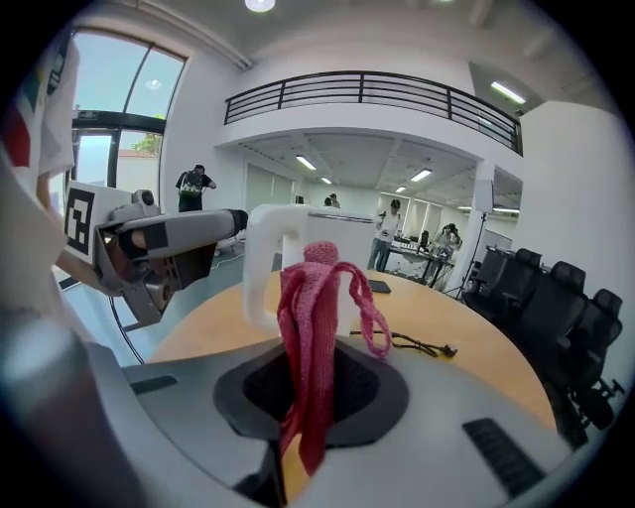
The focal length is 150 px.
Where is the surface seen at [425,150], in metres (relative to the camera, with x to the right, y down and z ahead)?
(2.183, -2.168, 2.195)

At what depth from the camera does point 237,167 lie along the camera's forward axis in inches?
132.89

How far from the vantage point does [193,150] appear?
2.152 m

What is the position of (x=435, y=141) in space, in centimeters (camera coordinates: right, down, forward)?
(181.4, -178.8, 155.6)

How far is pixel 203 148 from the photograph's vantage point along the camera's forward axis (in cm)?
233.5

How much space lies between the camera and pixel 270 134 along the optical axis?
227.9 centimetres

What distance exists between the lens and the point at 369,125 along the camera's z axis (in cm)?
176.1

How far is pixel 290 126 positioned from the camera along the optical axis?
82.36 inches

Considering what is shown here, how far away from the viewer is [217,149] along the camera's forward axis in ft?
8.697

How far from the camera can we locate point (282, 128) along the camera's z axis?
213.6 centimetres

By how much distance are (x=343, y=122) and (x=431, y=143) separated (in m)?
1.426
